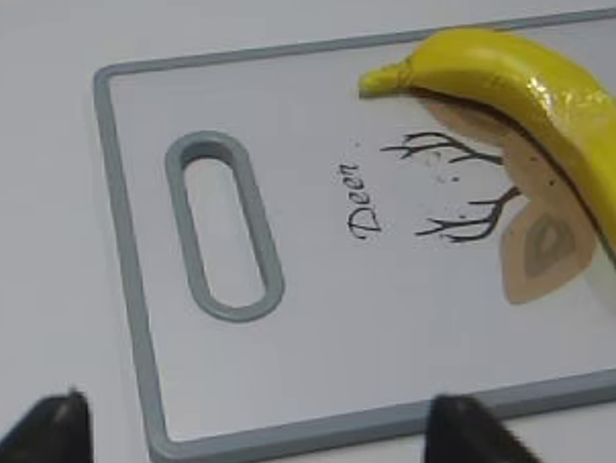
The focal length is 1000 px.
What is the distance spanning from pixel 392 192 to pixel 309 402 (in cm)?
12.0

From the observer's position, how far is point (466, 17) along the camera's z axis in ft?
1.863

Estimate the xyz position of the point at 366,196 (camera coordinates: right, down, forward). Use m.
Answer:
(0.027, -0.016, 0.470)

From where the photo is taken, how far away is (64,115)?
1.640 ft

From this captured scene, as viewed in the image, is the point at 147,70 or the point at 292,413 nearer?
the point at 292,413

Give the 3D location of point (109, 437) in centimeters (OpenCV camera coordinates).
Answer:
(-7.7, 8.0, 38.6)

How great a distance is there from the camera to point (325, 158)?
0.484 metres

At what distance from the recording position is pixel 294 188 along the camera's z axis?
47.0 cm

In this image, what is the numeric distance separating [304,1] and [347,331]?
0.230m

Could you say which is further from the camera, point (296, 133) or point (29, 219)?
point (296, 133)

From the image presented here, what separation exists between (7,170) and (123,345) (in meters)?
0.118

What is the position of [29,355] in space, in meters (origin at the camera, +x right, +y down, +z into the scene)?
(-0.115, 0.051, 0.407)

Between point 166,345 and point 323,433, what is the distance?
0.075 metres

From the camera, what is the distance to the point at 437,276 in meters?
0.441

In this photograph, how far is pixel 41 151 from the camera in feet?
1.581

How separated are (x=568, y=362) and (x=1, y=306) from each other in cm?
23.7

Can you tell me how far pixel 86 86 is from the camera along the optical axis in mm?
514

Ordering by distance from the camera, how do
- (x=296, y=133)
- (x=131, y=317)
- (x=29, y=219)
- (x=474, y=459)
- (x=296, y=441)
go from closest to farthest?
(x=474, y=459) < (x=296, y=441) < (x=131, y=317) < (x=29, y=219) < (x=296, y=133)

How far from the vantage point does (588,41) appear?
55.5cm

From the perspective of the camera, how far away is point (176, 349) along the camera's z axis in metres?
0.410

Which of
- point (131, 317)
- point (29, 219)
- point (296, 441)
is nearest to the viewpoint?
point (296, 441)

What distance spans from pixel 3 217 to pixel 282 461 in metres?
0.175

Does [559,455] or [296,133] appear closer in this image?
[559,455]
